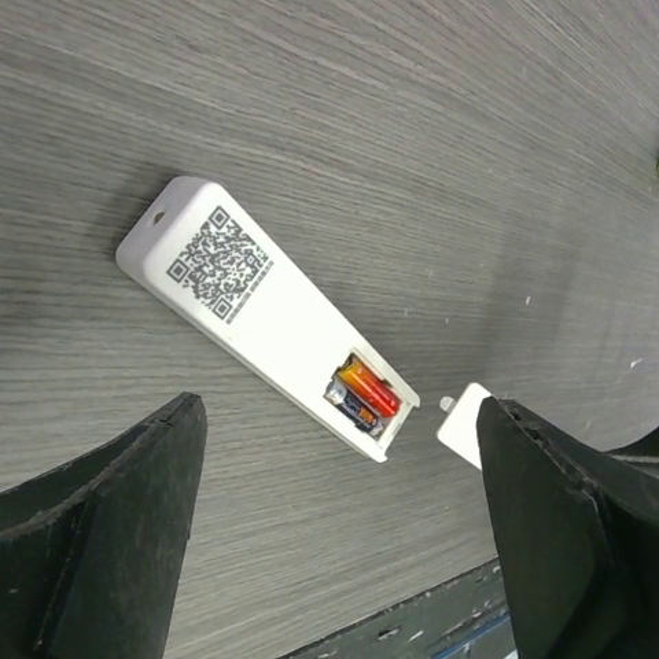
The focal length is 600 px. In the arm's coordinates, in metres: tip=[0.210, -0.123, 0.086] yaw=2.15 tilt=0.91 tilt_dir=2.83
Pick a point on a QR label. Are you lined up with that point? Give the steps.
QR label: at (223, 264)
Spot straight below the gripper: (224, 346)
Gap right in the image ≈ 0.000 m
Gap up in the image ≈ 0.026 m
Image right, in the arm's axes = (cos(yaw), sin(yaw)) = (cos(2.15), sin(2.15)) = (-0.547, 0.837)
Image up, in the arm's axes = (-sin(yaw), cos(yaw)) = (-0.837, -0.547)
Move = gap right × image right + gap up × image up = 0.000 × (-0.547, 0.837) + 0.026 × (-0.837, -0.547) = (-0.022, -0.014) m
New position = tip + move = (0.210, -0.123) + (-0.022, -0.014) = (0.188, -0.137) m
Distance to move = √((-0.022)² + (-0.014)²) = 0.026 m
Lined up (within 0.02 m)? 0.026 ≥ 0.02, so no
